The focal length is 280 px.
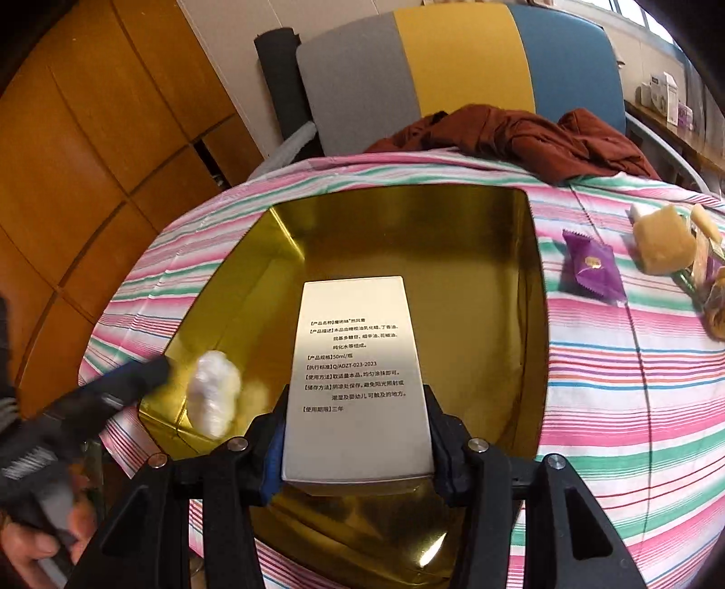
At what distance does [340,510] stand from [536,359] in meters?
0.145

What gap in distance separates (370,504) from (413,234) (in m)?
0.233

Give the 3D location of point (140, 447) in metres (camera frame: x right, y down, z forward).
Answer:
(-0.247, 0.150, 0.218)

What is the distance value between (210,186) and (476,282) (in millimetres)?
1154

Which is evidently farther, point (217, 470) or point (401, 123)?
point (401, 123)

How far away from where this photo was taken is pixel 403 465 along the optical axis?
0.078 meters

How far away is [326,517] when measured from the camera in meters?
0.139

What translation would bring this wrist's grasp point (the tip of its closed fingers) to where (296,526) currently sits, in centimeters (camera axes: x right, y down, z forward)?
(-3.9, 9.7, 0.7)

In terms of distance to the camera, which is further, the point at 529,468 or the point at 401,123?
the point at 401,123

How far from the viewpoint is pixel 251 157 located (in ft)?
3.785

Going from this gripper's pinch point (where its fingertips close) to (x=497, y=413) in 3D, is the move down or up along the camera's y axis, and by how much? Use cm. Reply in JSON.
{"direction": "down", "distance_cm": 2.3}

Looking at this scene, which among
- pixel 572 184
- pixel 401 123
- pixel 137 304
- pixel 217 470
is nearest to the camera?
pixel 217 470

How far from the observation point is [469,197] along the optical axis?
209 millimetres

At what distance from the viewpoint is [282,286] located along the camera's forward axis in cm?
28.0

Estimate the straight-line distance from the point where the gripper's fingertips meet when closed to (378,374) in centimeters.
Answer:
3.3

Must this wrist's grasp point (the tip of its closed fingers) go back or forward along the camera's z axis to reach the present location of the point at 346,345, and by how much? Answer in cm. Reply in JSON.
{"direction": "back", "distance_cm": 1.9}

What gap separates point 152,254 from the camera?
0.562 meters

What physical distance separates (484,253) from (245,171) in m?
1.292

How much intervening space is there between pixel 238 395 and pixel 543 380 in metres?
0.222

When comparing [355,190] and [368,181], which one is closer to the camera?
[355,190]

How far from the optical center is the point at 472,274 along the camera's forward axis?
0.213 m

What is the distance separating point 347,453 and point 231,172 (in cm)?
132.6

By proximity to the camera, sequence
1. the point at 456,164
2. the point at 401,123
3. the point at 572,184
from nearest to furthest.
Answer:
the point at 572,184 < the point at 456,164 < the point at 401,123

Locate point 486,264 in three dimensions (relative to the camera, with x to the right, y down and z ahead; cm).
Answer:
(11.0, -4.4, 21.4)

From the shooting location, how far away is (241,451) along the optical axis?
0.072m

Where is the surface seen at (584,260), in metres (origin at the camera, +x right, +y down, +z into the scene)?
(0.171, -0.042, 0.154)

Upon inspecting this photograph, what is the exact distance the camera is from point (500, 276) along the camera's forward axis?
203 millimetres
